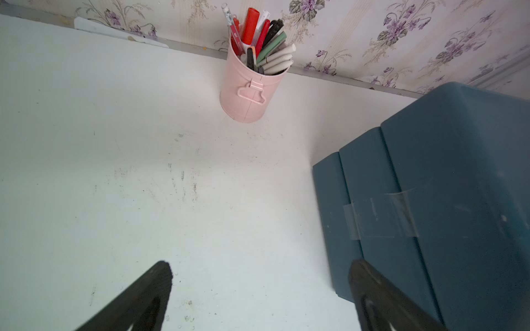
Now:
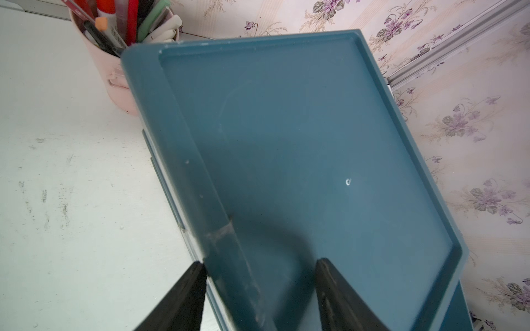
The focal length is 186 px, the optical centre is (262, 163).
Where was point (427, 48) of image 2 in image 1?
[490, 68]
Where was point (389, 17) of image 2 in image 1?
[450, 41]
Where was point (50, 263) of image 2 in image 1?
[185, 227]
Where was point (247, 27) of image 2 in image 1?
[318, 55]
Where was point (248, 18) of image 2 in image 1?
[321, 48]
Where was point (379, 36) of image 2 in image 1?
[438, 59]
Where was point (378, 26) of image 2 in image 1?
[438, 49]
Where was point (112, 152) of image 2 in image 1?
[224, 148]
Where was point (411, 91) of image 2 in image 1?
hidden
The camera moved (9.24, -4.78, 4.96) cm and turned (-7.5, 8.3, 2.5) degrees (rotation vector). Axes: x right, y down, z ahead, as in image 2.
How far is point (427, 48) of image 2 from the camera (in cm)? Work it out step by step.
Same point in image 1: (490, 68)
Lens distortion: small, but non-square pixels can throw off triangulation
Depth ≈ 58.1 cm
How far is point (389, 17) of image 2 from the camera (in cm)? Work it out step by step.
Same point in image 1: (450, 41)
Lens distortion: small, but non-square pixels can throw off triangulation
Depth ≈ 44.7 cm
